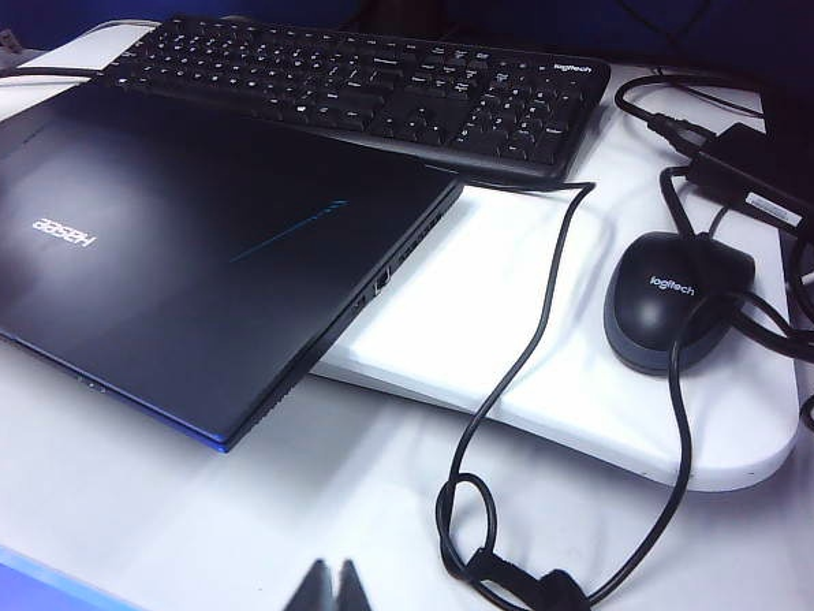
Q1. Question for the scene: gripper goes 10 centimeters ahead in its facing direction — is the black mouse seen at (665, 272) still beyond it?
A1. Yes.

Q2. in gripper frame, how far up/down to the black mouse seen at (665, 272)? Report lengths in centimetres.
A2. Down by 5.3 centimeters.

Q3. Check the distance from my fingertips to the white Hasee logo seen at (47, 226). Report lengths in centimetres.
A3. About 34.8 centimeters.

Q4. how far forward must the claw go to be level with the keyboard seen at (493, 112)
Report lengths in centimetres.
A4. About 41.5 centimeters.

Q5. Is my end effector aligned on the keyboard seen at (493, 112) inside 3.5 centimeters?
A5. No.

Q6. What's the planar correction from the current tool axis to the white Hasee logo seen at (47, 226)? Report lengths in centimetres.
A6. Left by 20.0 centimeters; down by 6.1 centimeters.

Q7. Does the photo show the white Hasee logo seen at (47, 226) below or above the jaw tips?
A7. Above.

